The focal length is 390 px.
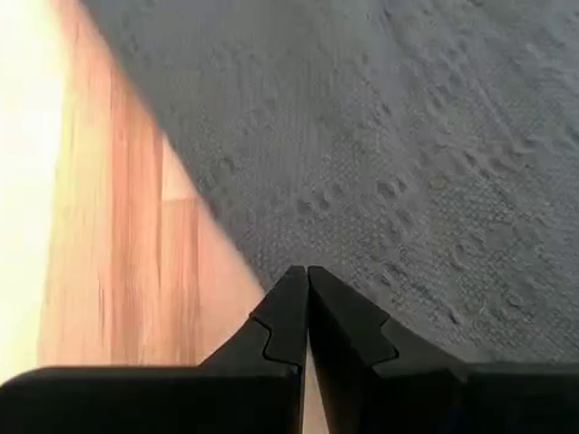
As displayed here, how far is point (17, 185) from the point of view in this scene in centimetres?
15.2

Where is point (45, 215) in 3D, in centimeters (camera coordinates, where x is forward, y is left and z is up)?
(14.7, 9.5, 0.1)

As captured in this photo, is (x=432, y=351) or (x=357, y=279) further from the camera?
(x=357, y=279)

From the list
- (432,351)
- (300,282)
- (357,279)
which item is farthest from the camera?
(357,279)

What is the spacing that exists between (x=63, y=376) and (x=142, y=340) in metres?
0.105

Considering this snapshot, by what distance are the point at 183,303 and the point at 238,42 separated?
0.105m

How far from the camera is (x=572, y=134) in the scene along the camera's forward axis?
137 millimetres

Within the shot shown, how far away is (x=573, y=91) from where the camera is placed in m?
0.142

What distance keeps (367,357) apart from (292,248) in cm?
7.2

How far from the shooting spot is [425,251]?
0.127 metres

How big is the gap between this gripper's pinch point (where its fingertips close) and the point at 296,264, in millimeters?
21

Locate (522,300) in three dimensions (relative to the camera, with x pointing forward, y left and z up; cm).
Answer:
(12.1, -7.1, -2.6)

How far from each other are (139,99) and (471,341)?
0.488ft

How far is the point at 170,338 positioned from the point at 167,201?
49 millimetres

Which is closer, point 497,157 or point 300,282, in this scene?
point 300,282

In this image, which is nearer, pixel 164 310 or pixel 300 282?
pixel 300 282

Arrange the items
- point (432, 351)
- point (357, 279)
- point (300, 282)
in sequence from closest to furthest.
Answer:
point (432, 351) → point (300, 282) → point (357, 279)

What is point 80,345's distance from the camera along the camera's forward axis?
5.14 inches

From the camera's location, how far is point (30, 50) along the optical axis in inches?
6.80

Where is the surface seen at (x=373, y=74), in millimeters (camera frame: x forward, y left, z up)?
(148, -31, 54)

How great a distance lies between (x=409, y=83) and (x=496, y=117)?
0.107 feet

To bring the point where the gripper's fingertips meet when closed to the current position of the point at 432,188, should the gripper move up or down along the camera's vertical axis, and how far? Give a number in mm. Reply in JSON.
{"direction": "up", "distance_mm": 28}

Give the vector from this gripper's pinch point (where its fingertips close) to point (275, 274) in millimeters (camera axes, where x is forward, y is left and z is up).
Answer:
(20, 11, 0)

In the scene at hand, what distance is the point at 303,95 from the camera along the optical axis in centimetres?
14.8

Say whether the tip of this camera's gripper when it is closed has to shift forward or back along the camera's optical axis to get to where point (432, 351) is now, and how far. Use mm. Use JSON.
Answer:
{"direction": "back", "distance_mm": 47}

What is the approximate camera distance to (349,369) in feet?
0.223

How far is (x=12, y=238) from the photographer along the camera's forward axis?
0.145 m
